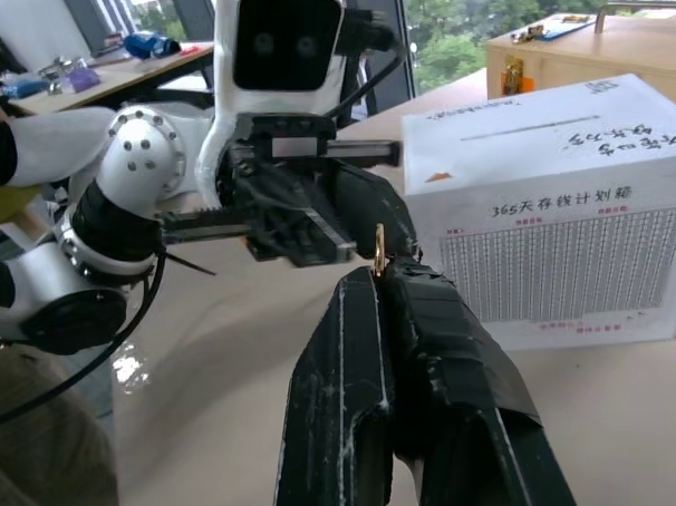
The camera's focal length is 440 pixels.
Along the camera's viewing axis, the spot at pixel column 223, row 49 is 16.6 cm out.
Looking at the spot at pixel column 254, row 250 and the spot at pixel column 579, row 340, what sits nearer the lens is the spot at pixel column 254, row 250.
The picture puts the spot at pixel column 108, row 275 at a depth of 28.7 cm.
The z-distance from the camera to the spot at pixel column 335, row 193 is 17.2 cm.
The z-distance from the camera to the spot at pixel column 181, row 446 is 31.6 cm.
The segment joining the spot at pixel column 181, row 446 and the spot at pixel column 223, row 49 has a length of 27.2 cm.
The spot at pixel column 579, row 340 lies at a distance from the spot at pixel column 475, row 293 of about 8.0 cm.
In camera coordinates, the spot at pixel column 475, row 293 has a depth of 27.6 cm.
